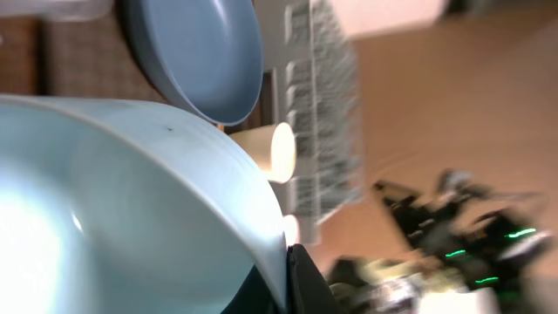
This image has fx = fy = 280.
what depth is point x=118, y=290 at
approximately 5.0 inches

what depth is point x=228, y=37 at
approximately 14.8 inches

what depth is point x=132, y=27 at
approximately 9.3 inches

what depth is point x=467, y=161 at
approximately 33.7 inches

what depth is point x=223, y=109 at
approximately 13.6 inches

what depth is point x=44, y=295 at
approximately 4.2 inches

